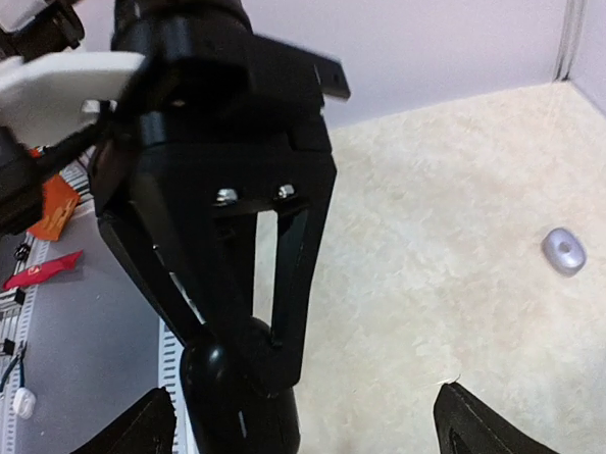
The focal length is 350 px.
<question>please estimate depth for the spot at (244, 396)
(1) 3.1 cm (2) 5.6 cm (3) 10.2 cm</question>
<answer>(3)</answer>
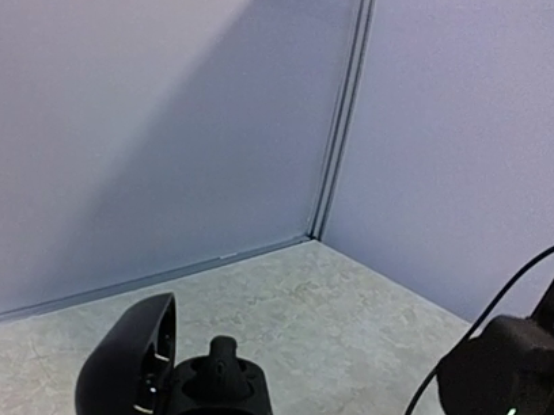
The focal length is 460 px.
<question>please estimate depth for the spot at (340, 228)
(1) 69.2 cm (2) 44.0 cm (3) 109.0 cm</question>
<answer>(3)</answer>
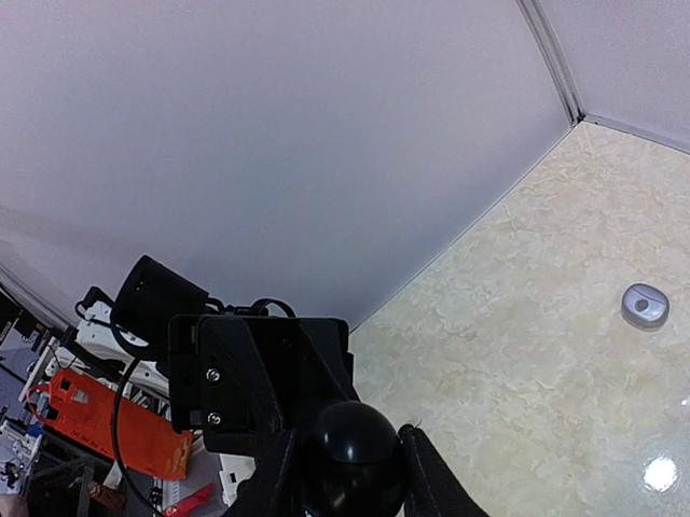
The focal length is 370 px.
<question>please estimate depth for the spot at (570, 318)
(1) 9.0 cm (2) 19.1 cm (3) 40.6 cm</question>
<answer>(3)</answer>
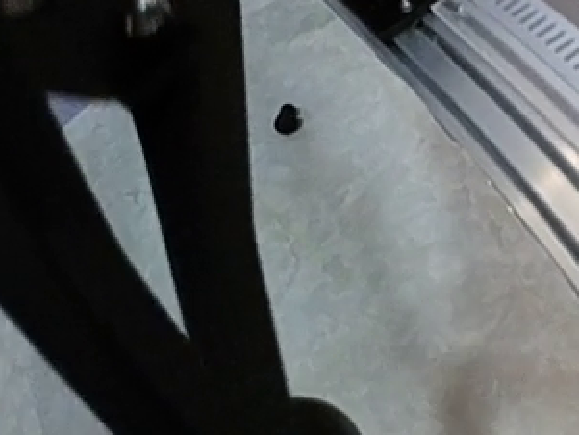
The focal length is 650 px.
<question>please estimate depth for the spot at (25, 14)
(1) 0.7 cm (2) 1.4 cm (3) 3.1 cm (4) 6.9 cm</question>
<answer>(4)</answer>
